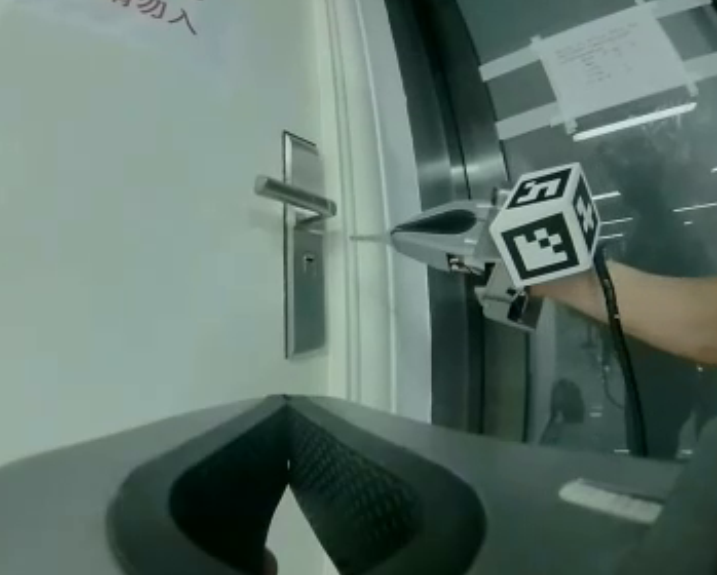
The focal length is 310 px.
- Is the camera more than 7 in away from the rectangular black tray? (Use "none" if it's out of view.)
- none
- How far off is the point at (118, 120) from whoever took this picture? No need to be exact.
- 9 in.
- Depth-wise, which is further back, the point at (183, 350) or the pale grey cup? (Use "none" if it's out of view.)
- none
- How far off is the point at (136, 79) from whoever took this picture? No need to be exact.
- 9 in.
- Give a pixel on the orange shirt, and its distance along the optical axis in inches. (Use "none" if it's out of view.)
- none
